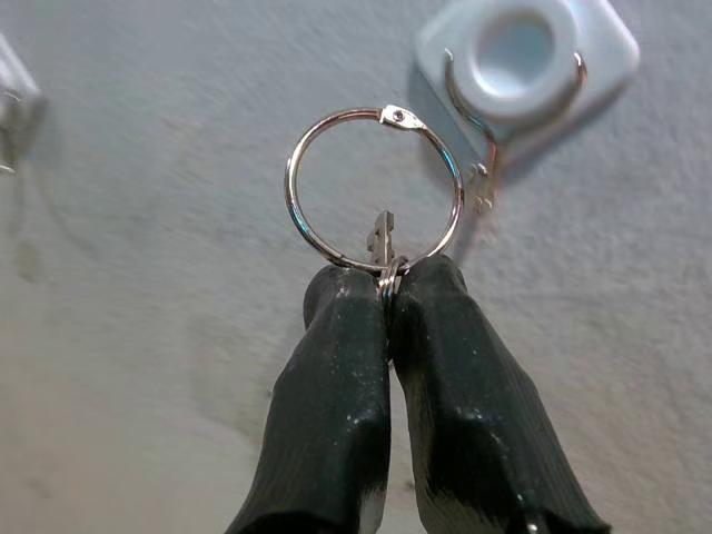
- Range to the point at (560, 97)? Round it. Spell it out.
- Ten centimetres
- From the camera's point of view, is the point at (593, 385) or the point at (209, 435) farther away?
- The point at (209, 435)
- Check whether the distance from the camera to the point at (609, 310) exceeds 6 centimetres.
- Yes
- Depth ordering question: the point at (633, 452) in front of the point at (166, 432) relative to the camera?
- Yes
